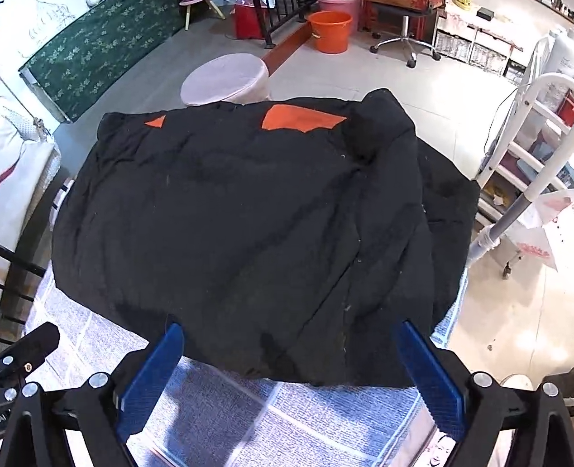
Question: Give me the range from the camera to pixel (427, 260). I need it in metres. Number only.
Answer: 0.179

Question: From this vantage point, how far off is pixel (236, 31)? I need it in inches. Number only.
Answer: 59.9

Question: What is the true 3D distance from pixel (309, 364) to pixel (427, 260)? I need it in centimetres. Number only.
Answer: 10.8

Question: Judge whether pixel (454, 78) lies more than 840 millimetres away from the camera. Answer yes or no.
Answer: yes

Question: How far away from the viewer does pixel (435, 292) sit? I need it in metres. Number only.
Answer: 0.178

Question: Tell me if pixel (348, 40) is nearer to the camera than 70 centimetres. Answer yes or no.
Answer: no

